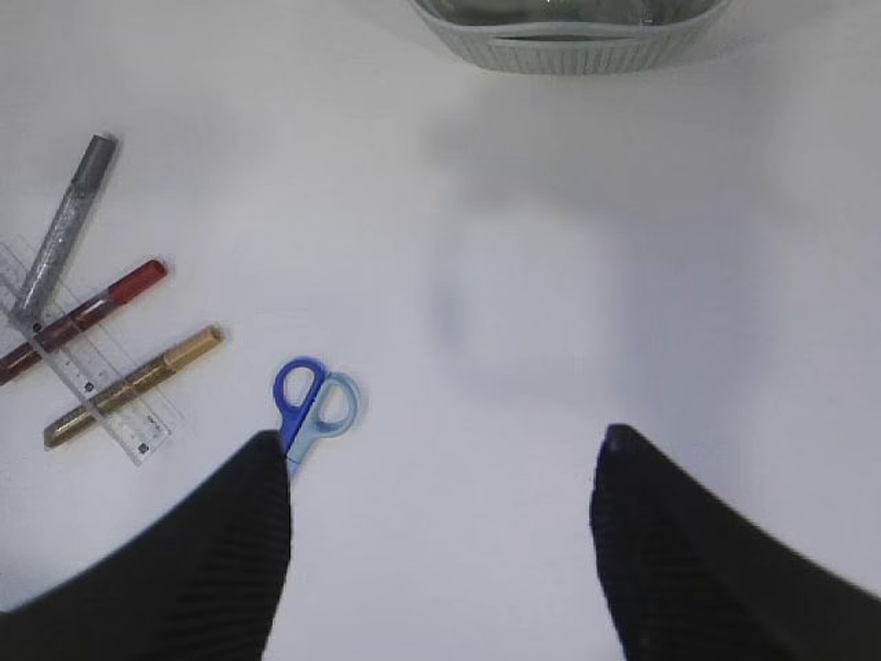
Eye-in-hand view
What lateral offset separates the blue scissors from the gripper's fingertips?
0.072 meters left
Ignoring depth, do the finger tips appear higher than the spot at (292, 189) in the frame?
no
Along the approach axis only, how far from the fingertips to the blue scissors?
0.228 meters
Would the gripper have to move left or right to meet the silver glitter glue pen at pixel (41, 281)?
left
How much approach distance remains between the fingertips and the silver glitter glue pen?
0.296 meters
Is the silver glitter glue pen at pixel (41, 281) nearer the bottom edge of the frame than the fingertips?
no
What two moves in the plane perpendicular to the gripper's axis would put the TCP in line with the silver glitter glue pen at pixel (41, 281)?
0.239 meters left, 0.088 meters down
